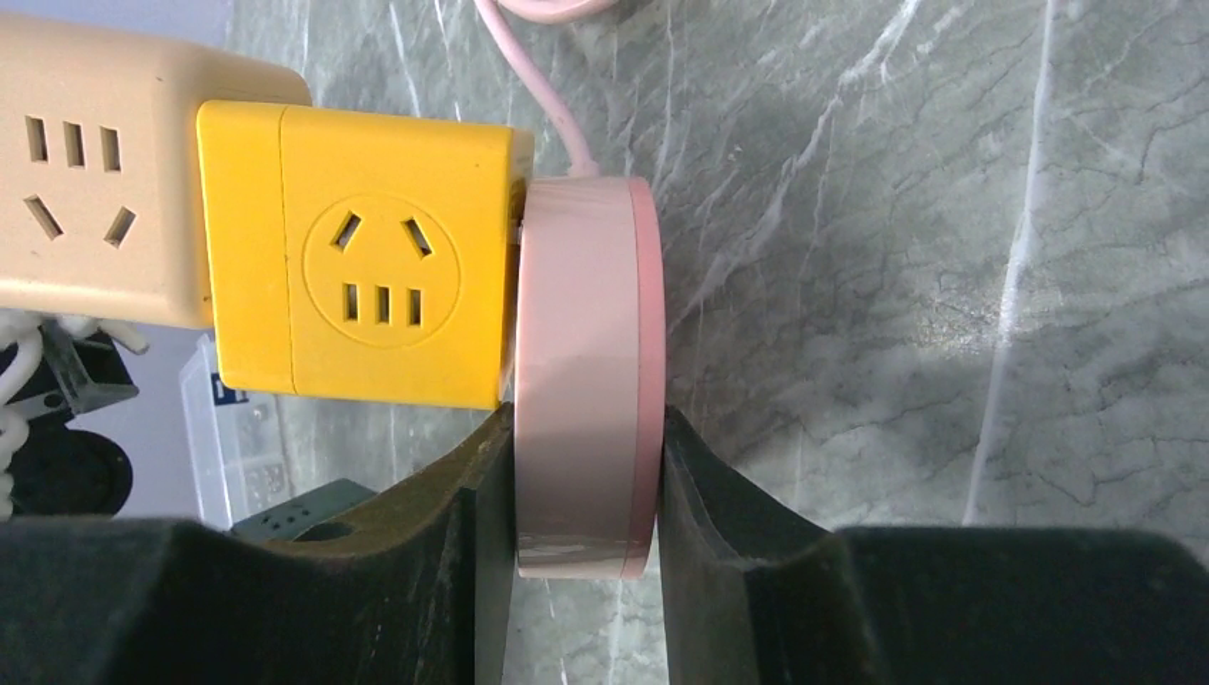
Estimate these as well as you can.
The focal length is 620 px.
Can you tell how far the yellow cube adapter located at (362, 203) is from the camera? around 0.115 m
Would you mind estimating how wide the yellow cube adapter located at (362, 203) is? around 0.058 m
